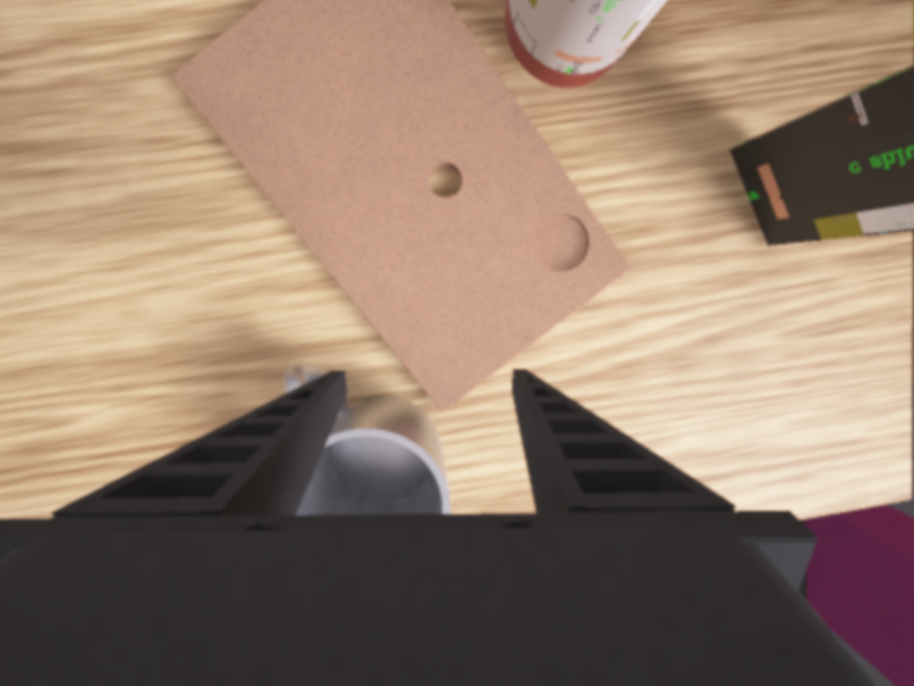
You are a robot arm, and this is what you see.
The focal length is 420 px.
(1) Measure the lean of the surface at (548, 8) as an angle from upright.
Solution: 0°
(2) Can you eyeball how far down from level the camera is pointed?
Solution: 81°
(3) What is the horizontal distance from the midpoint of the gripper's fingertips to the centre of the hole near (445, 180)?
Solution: 8.1 centimetres
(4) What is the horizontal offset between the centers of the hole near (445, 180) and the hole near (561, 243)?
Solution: 6.8 centimetres
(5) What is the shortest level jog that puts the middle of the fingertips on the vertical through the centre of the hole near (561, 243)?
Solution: 8.5 centimetres
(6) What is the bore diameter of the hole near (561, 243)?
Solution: 2.9 centimetres
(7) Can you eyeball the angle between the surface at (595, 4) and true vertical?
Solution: 0°
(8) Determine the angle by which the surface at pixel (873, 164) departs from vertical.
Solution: 0°
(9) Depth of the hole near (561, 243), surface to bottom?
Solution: 0.4 centimetres
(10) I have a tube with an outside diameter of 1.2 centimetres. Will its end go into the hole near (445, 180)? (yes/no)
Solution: yes
